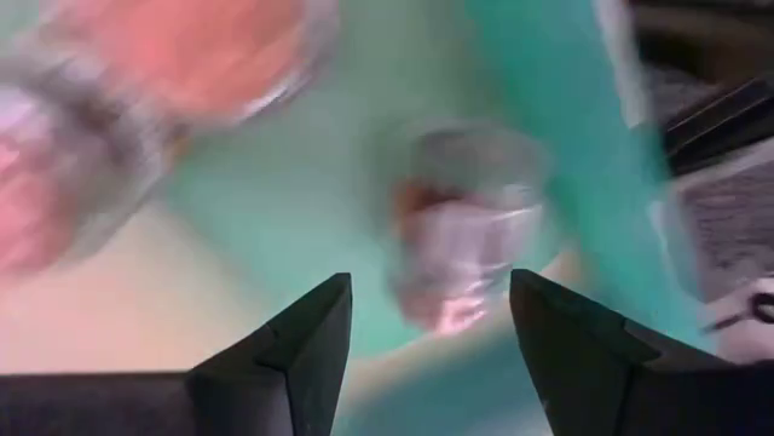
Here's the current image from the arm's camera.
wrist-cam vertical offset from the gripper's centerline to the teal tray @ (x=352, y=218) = 0.007 meters up.
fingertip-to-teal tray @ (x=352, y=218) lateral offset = 0.023 meters to the left.
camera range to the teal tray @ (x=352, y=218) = 0.138 meters.
